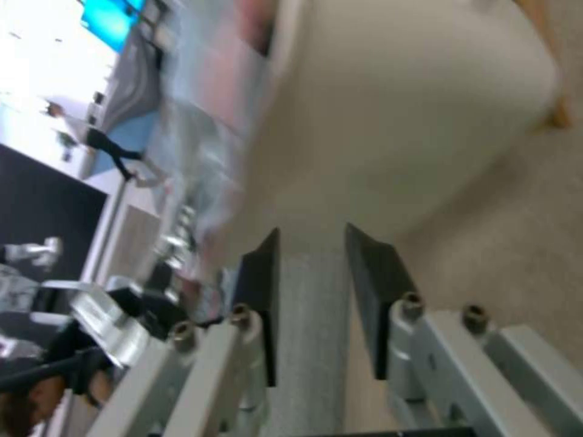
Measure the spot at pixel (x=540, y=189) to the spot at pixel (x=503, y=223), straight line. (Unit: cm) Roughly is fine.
6 cm
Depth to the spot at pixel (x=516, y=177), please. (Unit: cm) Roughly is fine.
50 cm
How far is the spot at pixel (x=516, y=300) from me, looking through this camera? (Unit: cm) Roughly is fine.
45 cm
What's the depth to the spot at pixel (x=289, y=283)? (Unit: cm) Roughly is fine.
86 cm
